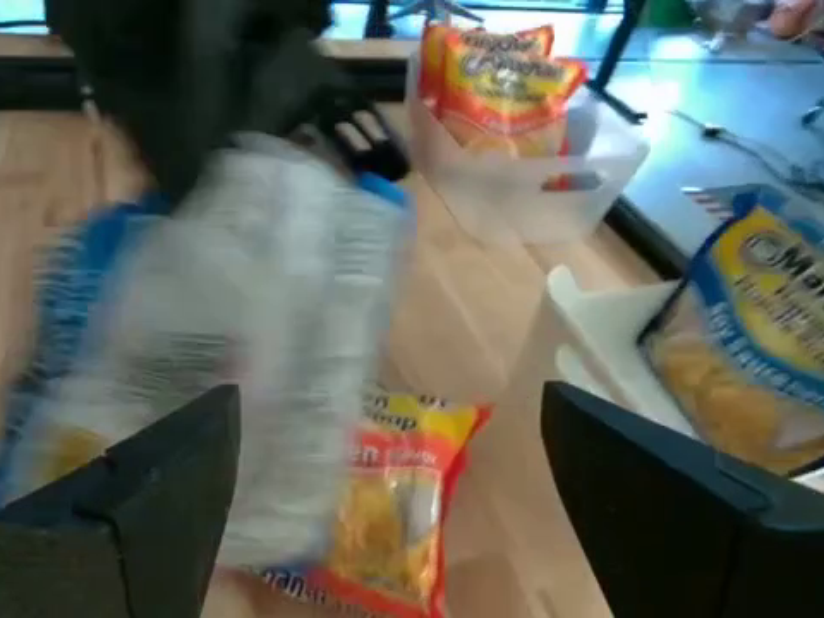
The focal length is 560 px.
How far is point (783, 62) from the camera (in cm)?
372.0
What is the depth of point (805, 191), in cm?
245.4
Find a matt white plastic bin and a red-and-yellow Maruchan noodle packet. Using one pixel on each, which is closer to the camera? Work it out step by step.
Matt white plastic bin: at (490, 186), depth: about 41.1 cm
Red-and-yellow Maruchan noodle packet: at (527, 42), depth: about 49.1 cm
Comparison: 41.1 < 49.1
Answer: matt white plastic bin
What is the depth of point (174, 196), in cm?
13.7
